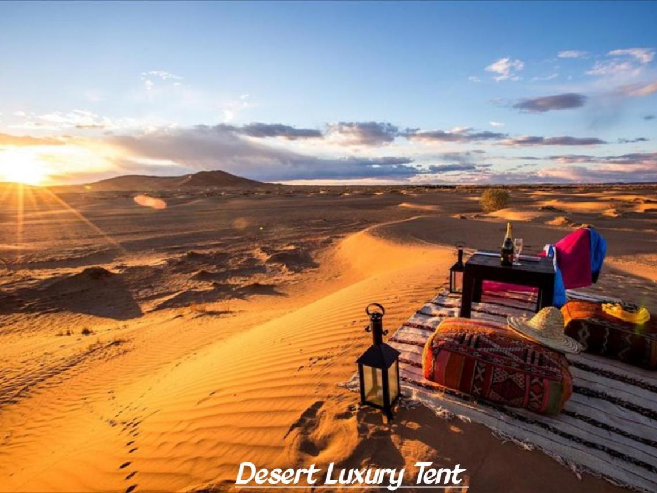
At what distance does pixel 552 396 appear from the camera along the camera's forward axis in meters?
2.75

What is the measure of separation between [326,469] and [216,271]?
10.9 meters

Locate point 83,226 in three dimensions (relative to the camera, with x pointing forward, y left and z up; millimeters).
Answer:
(23650, 16985, 1397)

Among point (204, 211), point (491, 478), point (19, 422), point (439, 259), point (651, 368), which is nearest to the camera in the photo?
point (491, 478)

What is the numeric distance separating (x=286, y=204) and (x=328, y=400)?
118 feet

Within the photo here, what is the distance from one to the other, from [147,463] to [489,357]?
315 cm

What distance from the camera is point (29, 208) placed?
38.0m

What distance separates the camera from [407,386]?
319cm

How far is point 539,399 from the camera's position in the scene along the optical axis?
9.10 feet

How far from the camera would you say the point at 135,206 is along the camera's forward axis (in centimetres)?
3798

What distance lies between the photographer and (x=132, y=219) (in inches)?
1042

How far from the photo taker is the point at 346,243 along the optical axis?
15812 mm

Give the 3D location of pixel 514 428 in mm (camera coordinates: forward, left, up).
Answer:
(2643, -1463, -1429)

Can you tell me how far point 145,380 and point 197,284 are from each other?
225 inches

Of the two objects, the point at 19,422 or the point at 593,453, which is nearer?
the point at 593,453

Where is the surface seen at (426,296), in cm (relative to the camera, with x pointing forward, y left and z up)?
(581, -170, -86)

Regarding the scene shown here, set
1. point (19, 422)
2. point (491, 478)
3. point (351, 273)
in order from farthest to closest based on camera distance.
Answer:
point (351, 273)
point (19, 422)
point (491, 478)

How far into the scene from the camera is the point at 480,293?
4914 millimetres

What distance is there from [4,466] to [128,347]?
306cm

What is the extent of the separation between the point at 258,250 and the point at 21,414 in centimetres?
1078

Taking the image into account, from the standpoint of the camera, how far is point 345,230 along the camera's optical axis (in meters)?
20.6

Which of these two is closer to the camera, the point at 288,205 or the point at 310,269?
the point at 310,269

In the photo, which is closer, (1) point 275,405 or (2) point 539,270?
(1) point 275,405
